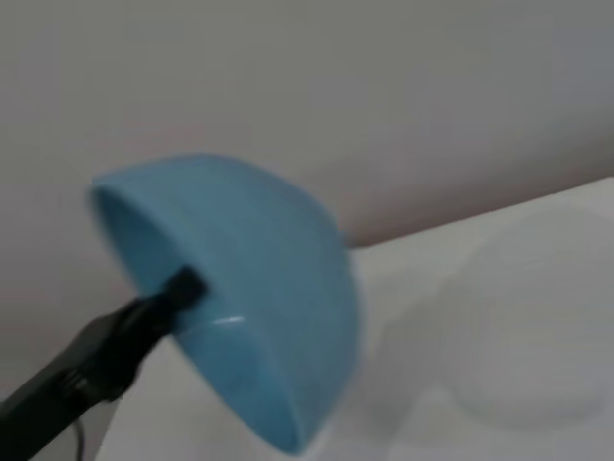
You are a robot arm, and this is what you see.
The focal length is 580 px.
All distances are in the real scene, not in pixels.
Could you work out the distance between the point at (515, 77) and the point at (259, 131)? A rough figure will do. 8 in
Could you work out the distance between the point at (342, 108) and the point at (424, 300)? A rough figure will do. 6 in
Could you work out the distance between the point at (203, 396) and the point at (365, 363)? A rough figure will do. 10 in
Depth to the point at (342, 108), please. A rough figure will do. 18 in
Report the depth value at the point at (365, 363). A rough figure will do. 19 in
